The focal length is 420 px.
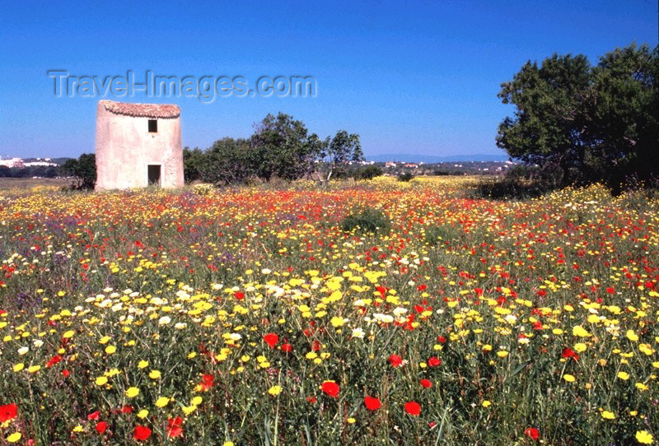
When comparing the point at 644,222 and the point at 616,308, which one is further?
the point at 644,222

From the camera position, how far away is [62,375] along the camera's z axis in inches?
93.8

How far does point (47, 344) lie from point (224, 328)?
1200mm

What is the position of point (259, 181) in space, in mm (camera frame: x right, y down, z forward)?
(-4200, -2510, 25344)

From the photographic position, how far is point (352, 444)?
2043mm

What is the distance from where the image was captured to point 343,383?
2.19m

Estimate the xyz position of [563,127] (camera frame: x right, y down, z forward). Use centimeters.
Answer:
(930, -379, 1672)

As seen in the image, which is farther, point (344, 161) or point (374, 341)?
point (344, 161)

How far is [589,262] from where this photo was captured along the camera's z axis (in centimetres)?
598

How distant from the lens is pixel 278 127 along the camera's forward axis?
2923cm

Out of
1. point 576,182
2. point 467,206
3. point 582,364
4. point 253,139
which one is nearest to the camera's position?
point 582,364

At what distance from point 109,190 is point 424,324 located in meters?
22.0

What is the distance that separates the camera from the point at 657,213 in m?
8.91

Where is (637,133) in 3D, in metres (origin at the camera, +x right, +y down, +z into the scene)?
(10.48, -3.04, 14.27)

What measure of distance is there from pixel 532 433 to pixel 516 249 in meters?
5.00

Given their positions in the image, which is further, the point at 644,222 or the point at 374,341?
the point at 644,222

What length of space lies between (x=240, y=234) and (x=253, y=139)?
76.5ft

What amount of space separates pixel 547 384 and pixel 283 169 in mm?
24460

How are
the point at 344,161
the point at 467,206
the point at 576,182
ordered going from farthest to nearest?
the point at 344,161 > the point at 576,182 > the point at 467,206

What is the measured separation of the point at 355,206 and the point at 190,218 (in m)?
3.83

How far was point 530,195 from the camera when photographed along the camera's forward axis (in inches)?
643

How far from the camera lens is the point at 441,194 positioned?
55.2ft

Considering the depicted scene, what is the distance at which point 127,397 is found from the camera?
221cm
